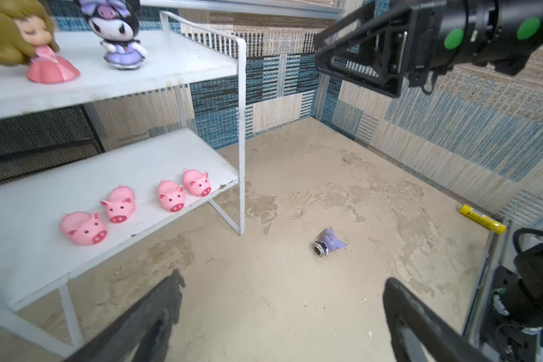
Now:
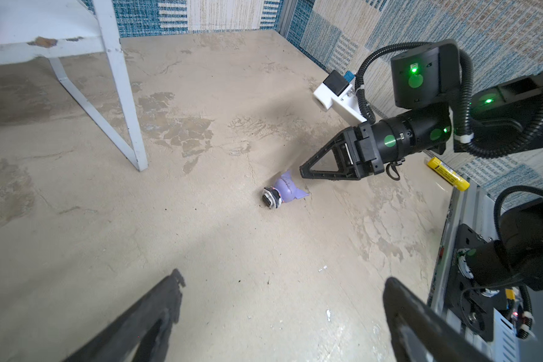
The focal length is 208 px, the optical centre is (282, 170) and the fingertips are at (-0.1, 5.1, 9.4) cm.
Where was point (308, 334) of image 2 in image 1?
[355, 346]
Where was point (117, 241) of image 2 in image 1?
[235, 278]
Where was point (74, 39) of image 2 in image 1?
[230, 182]
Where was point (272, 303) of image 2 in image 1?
[328, 322]
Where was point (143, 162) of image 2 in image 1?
[243, 228]
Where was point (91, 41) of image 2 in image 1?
[235, 180]
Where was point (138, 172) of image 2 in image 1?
[239, 235]
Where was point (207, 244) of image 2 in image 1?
[283, 280]
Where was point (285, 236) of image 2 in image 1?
[333, 276]
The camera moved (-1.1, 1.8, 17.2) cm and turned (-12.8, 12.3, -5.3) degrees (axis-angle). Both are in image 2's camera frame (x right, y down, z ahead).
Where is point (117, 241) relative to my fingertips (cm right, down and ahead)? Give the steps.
Same point in image 1: (235, 278)
Lens distortion: small
Corrected for the turn = (235, 278) rotated by (12.8, -12.3, 5.3) degrees = (183, 223)
Disparity in x = 183 - 117 = 66 px
Pixels from centre = 183 - 282 = -99 px
Depth = (focal length × move right - pixels from centre × move ahead) / disparity = (208 × (-1.1) - (-99) × 17.2) / 66 = (-228.8 - (-1702.8)) / 66 = 1474 / 66 = 22.3 cm
Right of the camera ≈ -17.7 cm
Down from the camera ≈ 7.1 cm
Offset = (right, down, depth) - fingertips = (-17.7, 7.1, 22.3) - (-0.1, 5.1, 9.4) = (-17.6, 2.0, 12.9) cm
Between the fingers? no
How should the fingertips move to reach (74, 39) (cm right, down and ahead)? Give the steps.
Same point in image 1: (230, 182)
Lens distortion: small
Corrected for the turn = (230, 182) rotated by (12.8, -12.3, 5.3) degrees = (179, 127)
Disparity in x = 179 - 74 = 105 px
Pixels from centre = 179 - 282 = -103 px
Depth = (focal length × move right - pixels from centre × move ahead) / disparity = (208 × (-1.1) - (-103) × 17.2) / 105 = (-228.8 - (-1771.6)) / 105 = 1542.8 / 105 = 14.7 cm
Right of the camera ≈ -14.8 cm
Down from the camera ≈ -8.7 cm
Offset = (right, down, depth) - fingertips = (-14.8, -8.7, 14.7) - (-0.1, 5.1, 9.4) = (-14.7, -13.8, 5.3) cm
Between the fingers? no
